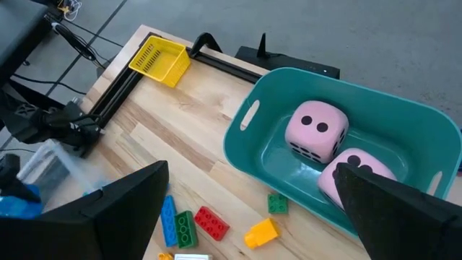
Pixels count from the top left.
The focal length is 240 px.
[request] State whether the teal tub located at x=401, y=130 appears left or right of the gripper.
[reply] right
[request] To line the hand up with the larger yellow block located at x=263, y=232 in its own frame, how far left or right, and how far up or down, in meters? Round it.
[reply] 0.04 m to the right, 0.24 m down
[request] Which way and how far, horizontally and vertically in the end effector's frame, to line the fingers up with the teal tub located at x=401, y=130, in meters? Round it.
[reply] 0.24 m to the right, 0.07 m down
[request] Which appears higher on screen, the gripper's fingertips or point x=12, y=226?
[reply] the gripper's fingertips
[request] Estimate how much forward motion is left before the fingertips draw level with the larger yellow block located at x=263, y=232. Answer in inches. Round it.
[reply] 8 in
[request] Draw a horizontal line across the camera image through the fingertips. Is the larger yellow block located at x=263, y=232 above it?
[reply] no
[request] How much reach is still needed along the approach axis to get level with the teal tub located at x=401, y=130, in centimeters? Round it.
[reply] 23 cm
